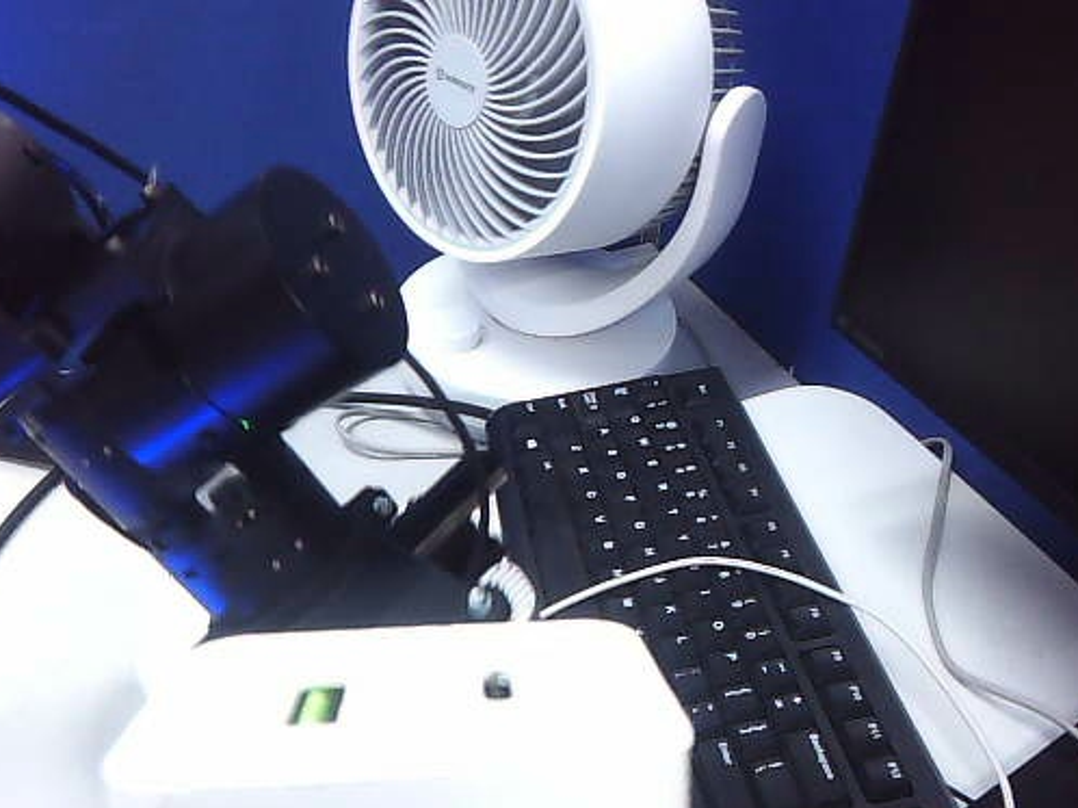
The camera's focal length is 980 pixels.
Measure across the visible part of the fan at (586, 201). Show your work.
Physical size ≈ 21.4 cm
Endpoints: (390, 201), (743, 201)
Size in pixels = 743 - 390 = 353 px
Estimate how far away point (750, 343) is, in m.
0.754
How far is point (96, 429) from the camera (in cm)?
28.5
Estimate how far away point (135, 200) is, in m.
0.665
